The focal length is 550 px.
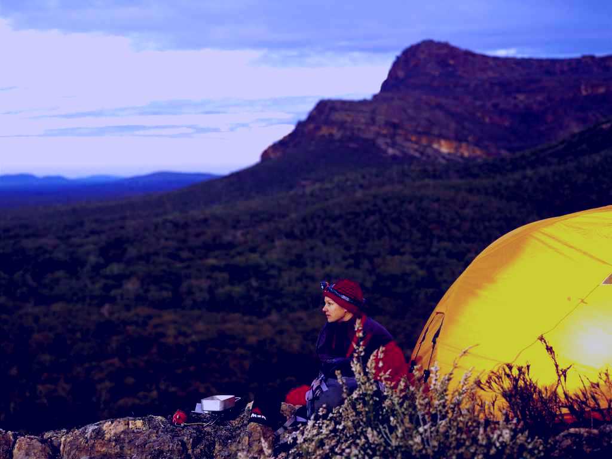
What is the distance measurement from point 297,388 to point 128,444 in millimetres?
1881

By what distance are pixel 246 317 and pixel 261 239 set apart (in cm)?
1052

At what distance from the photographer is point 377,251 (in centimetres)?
2334

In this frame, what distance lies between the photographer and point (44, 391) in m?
11.7

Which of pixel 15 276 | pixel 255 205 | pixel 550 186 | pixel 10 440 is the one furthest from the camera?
pixel 255 205

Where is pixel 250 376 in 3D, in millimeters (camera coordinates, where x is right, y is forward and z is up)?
(-1264, 12508, -3320)

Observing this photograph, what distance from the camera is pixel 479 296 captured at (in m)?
5.75

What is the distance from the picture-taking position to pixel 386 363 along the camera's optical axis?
545 cm

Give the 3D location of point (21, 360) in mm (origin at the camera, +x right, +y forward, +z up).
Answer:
(-6964, 13547, -3215)

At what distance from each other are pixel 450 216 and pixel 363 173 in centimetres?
2477

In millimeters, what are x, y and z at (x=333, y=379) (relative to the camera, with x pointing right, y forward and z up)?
(265, 5266, -1432)

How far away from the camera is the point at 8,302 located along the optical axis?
60.7 feet

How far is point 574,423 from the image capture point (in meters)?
4.65

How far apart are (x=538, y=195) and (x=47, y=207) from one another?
176 ft

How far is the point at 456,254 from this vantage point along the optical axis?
870 inches

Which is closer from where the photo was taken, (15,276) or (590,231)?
(590,231)

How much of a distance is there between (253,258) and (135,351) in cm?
978

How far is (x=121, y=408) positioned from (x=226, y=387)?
85.8 inches

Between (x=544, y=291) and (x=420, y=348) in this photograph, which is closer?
(x=544, y=291)

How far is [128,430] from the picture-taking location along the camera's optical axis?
608 centimetres

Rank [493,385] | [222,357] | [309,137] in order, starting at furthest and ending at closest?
[309,137], [222,357], [493,385]

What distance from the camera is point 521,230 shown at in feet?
21.0

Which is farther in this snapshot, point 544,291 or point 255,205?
point 255,205
